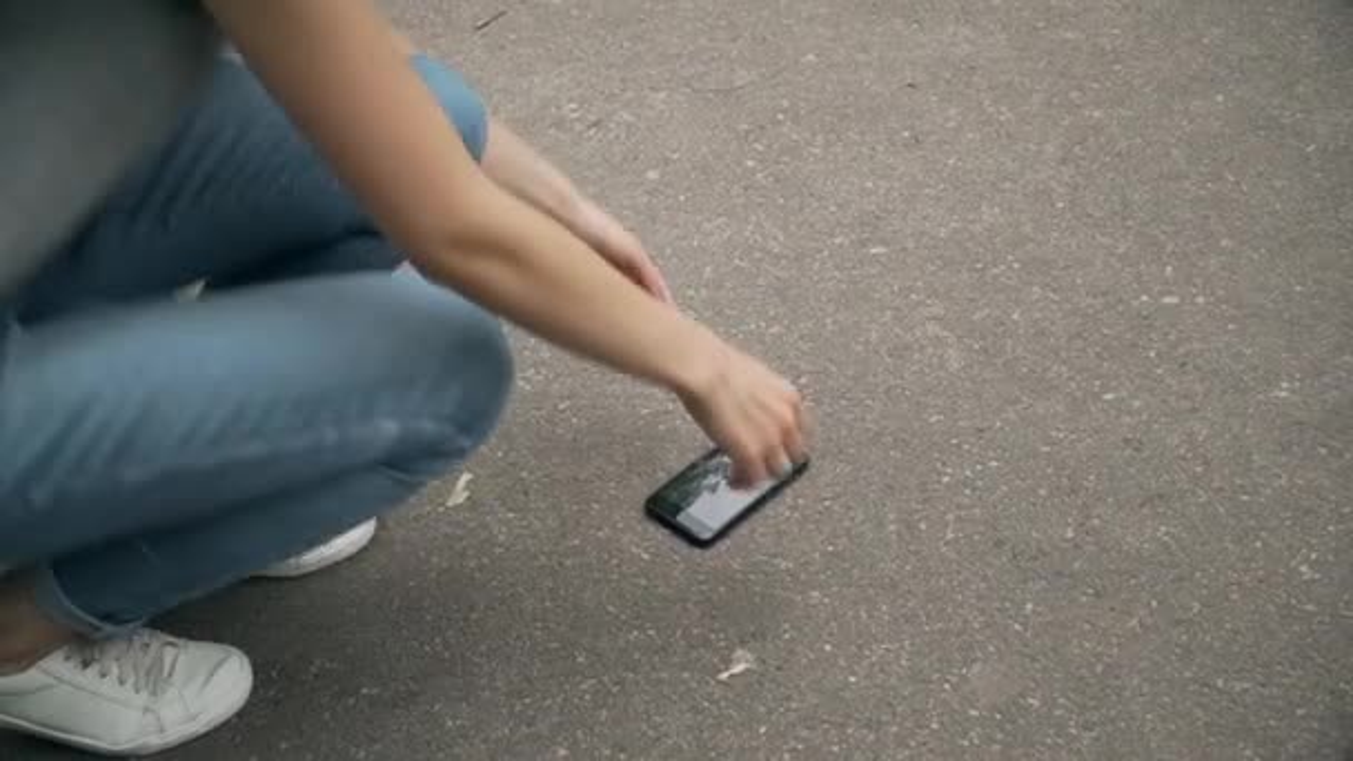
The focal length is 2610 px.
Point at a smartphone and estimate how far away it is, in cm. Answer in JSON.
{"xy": [710, 499], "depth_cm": 241.6}
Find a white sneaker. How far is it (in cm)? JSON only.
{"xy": [323, 552], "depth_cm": 237.9}
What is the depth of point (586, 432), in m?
2.52
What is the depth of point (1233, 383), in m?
2.54
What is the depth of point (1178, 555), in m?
2.37
